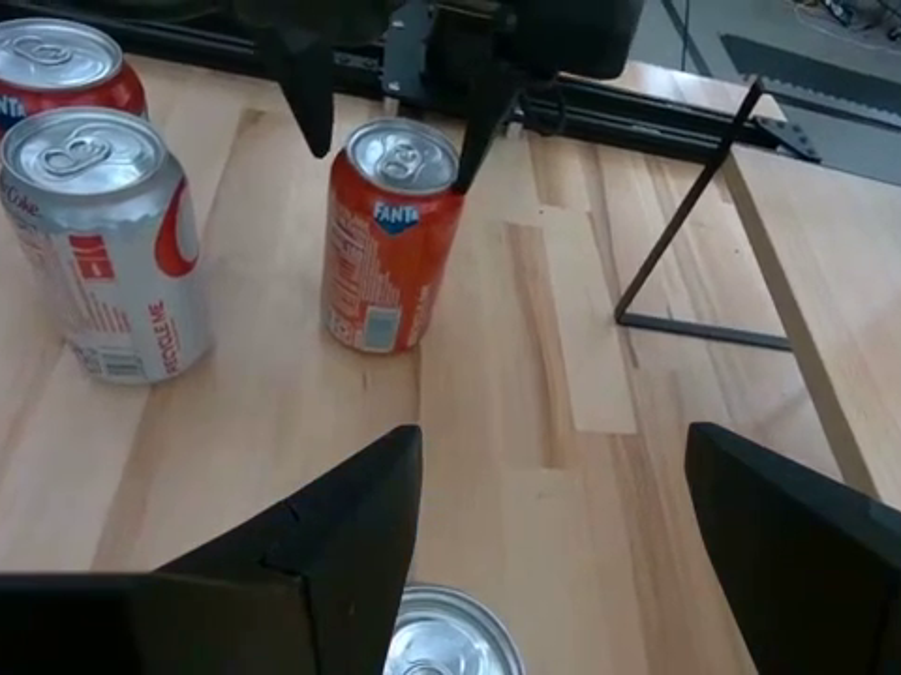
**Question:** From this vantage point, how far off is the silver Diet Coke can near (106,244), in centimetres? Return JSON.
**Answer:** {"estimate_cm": 23.1}

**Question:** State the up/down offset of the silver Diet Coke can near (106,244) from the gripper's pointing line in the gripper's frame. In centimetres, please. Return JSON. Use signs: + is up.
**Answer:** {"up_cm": 0.9}

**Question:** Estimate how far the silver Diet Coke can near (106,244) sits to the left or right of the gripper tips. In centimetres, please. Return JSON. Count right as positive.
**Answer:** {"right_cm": -16.3}

